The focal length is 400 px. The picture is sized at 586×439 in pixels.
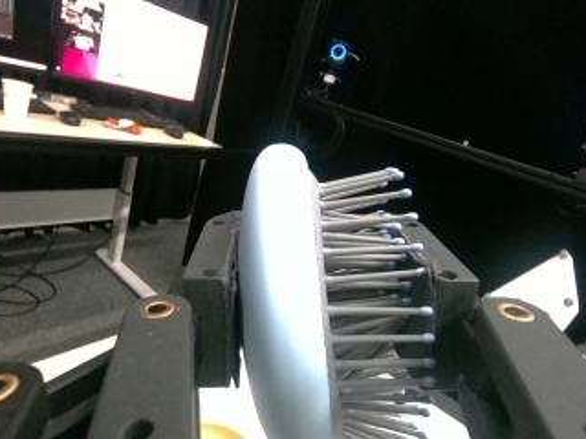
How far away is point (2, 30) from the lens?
3.989ft

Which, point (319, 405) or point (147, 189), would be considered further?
point (147, 189)

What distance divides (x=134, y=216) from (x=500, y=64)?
1882mm

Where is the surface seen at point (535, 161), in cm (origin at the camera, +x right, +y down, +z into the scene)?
(68.1, -16.2, 114.1)

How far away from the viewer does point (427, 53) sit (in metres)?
1.289

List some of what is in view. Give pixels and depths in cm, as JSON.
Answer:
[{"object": "brush", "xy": [282, 302], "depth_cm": 7.2}, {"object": "paper cup", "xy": [17, 97], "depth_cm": 106.3}]

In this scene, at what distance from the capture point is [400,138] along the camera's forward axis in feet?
4.371

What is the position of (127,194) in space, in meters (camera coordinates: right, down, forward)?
(-0.737, -0.110, 1.734)

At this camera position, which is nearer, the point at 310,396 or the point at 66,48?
the point at 310,396

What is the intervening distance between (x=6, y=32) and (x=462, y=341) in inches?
63.62

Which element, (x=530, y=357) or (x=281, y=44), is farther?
(x=281, y=44)

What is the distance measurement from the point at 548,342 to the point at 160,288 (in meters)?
1.870

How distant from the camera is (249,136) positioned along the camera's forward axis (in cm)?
156.6

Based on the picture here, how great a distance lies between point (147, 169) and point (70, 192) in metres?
0.590

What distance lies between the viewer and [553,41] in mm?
1097

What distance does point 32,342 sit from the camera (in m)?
1.297

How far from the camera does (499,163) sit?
116.3 centimetres

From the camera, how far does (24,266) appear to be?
1646 mm
